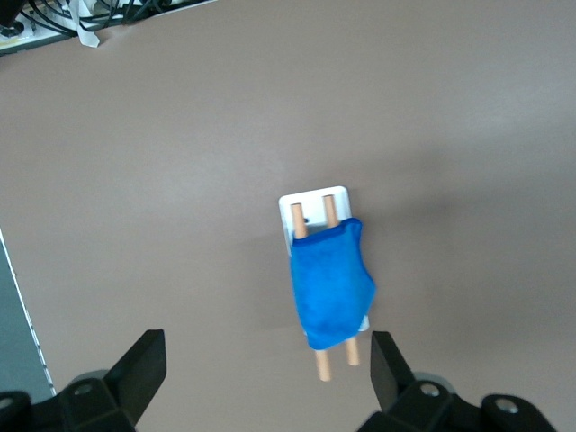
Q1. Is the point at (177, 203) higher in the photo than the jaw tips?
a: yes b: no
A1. a: yes

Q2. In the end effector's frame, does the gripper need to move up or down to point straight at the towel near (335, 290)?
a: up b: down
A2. b: down

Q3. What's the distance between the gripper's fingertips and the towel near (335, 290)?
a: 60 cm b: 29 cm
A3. b: 29 cm

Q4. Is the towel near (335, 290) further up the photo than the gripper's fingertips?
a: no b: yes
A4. b: yes

